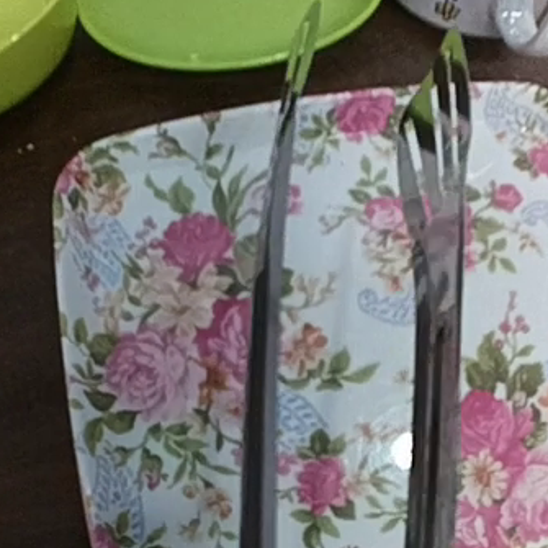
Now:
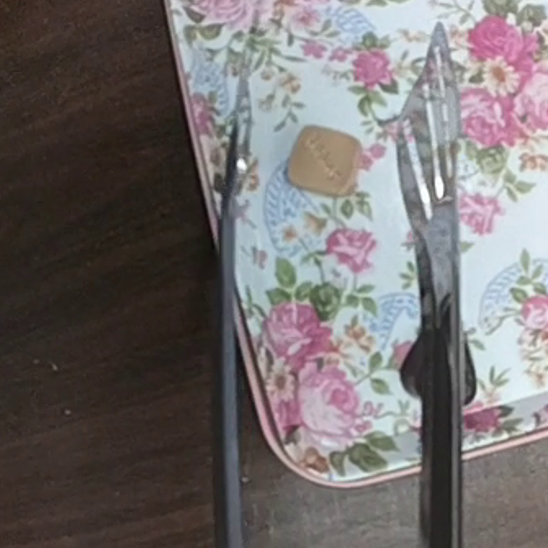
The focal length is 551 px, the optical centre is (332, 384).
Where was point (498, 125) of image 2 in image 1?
[479, 546]
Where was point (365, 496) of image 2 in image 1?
out of view
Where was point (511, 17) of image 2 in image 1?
[500, 388]
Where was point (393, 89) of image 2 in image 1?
[348, 512]
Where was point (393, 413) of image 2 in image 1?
out of view
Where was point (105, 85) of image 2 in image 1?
[4, 471]
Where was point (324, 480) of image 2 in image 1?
out of view
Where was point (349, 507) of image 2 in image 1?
out of view
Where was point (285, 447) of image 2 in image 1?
out of view
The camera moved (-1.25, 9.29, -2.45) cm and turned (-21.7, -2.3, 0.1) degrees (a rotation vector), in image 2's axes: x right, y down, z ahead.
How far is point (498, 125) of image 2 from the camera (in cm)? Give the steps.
Same point in image 1: (479, 546)
Lens distortion: too large to triangulate
Depth by eye ≈ 20.3 cm
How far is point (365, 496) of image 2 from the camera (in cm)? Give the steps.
Same point in image 1: out of view, so can't triangulate
Depth by eye ≈ 23.5 cm
